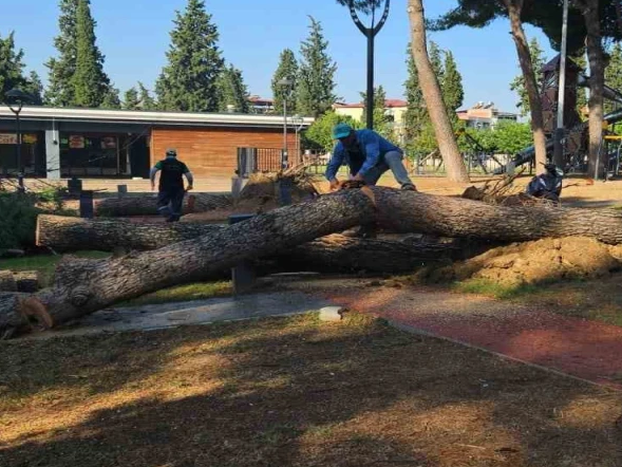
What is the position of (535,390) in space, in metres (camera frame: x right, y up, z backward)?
(1.24, -0.87, -4.11)

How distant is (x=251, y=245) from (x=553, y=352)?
3.51 m

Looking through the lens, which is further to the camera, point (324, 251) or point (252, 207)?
point (252, 207)

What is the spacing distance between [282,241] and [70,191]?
12817 mm

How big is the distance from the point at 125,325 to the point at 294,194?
775 centimetres

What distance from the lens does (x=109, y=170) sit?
38.2 meters

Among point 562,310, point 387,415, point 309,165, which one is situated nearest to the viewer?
point 387,415

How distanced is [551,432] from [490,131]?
34935mm

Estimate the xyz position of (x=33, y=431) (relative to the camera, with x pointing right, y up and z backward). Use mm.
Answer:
(-1362, -991, -4076)

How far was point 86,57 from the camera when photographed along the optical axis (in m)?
75.8

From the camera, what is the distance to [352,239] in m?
8.59

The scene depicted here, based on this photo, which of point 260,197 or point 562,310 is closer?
point 562,310

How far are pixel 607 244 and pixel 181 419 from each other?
228 inches

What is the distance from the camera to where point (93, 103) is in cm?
7483

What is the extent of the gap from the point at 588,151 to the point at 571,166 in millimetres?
1799

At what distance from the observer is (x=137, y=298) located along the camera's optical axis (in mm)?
7782

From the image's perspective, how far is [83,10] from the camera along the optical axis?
77.4 meters

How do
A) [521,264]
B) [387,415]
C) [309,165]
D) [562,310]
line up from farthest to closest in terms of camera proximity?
[309,165], [521,264], [562,310], [387,415]

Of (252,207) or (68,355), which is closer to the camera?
(68,355)

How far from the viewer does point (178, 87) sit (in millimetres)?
78079

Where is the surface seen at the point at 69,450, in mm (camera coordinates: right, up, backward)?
(-1089, -998, -3720)

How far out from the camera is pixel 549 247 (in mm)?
7932

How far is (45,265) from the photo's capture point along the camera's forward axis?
33.1ft
